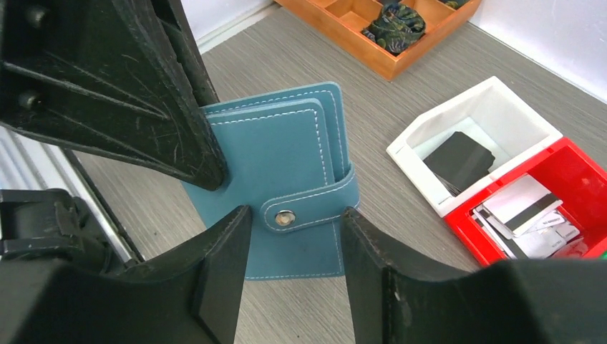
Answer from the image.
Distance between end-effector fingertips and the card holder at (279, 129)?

Close to 4.4 centimetres.

